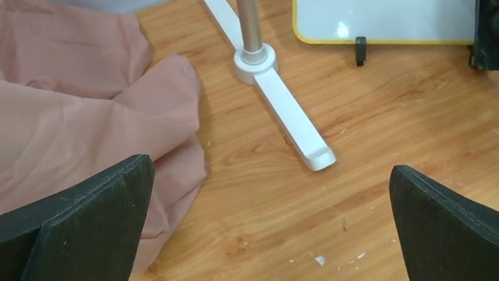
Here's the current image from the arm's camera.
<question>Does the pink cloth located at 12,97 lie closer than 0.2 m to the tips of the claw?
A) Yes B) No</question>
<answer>A</answer>
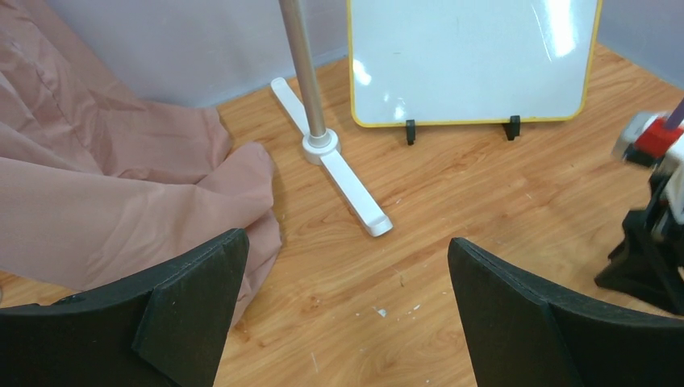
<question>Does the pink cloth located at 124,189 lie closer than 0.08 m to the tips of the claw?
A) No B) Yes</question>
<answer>A</answer>
